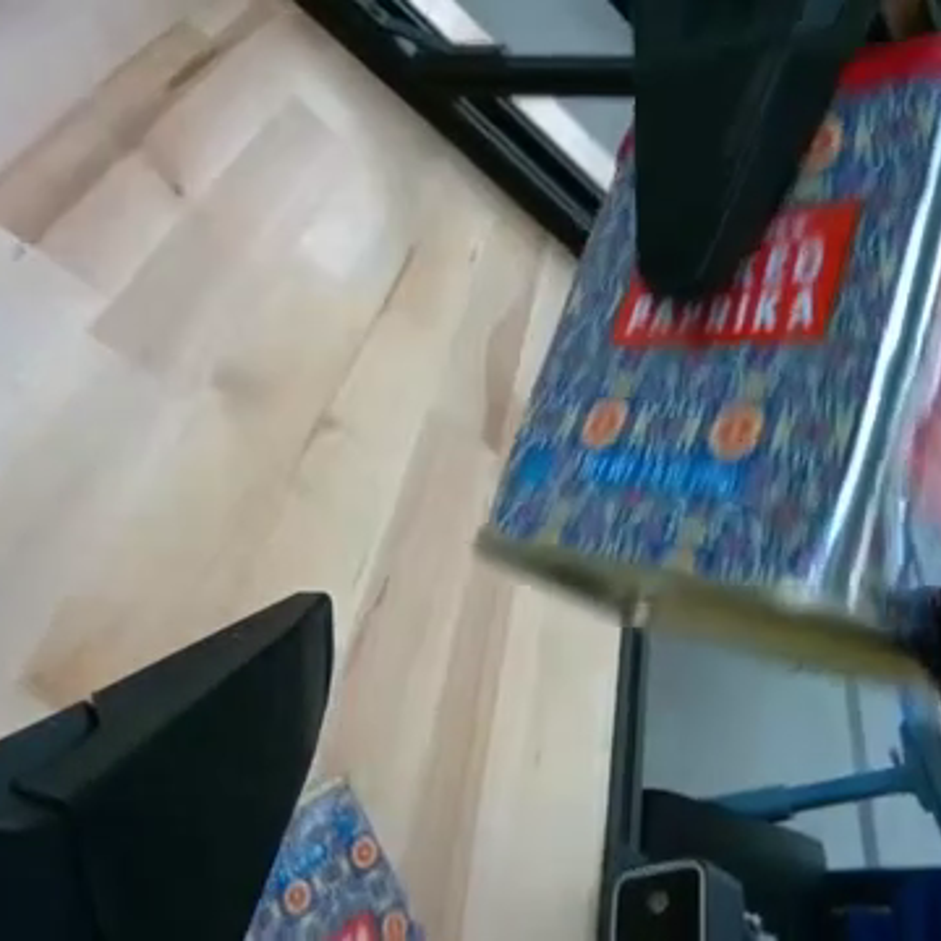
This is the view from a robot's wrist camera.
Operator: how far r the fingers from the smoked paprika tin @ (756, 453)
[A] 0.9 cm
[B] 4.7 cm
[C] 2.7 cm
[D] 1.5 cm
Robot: [C] 2.7 cm
